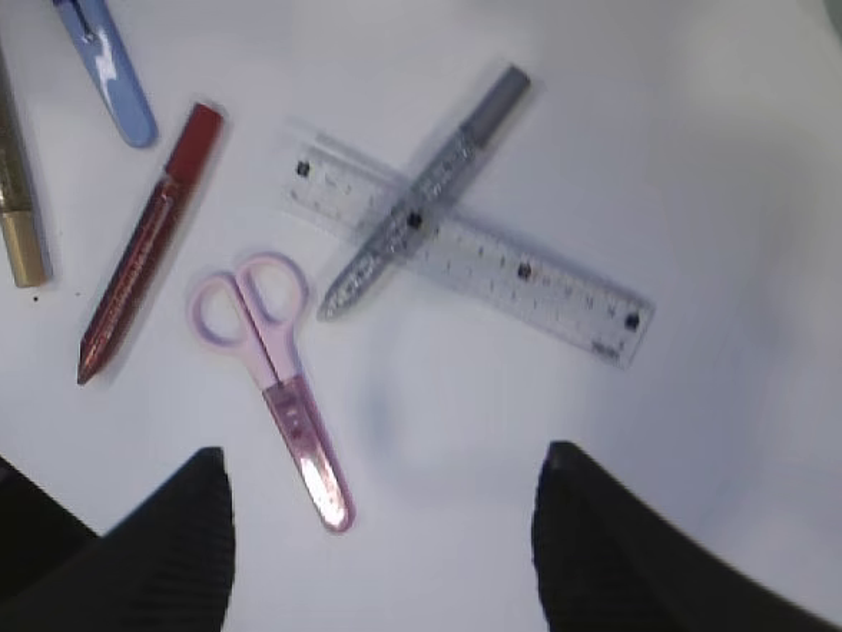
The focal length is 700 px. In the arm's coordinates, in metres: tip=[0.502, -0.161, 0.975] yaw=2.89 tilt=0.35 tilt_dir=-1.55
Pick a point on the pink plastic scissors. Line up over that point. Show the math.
Pink plastic scissors: at (274, 381)
Going straight down, the gripper lands at: (415, 338)
Error right in the image ≈ -0.062 m
Error up in the image ≈ -0.019 m
Image right, in the arm's axes = (cos(yaw), sin(yaw)) = (cos(2.89), sin(2.89)) = (-0.969, 0.249)
Image up, in the arm's axes = (-sin(yaw), cos(yaw)) = (-0.249, -0.969)
Move = error right * image right + error up * image up = -0.062 * (-0.969, 0.249) + (-0.019) * (-0.249, -0.969) = (0.065, 0.003) m
New position = tip + move = (0.502, -0.161) + (0.065, 0.003) = (0.567, -0.158) m
Length of the move = sqrt(0.065^2 + 0.003^2) = 0.065 m
Lined up already (within 0.02 m)? 0.065 >= 0.02, so no
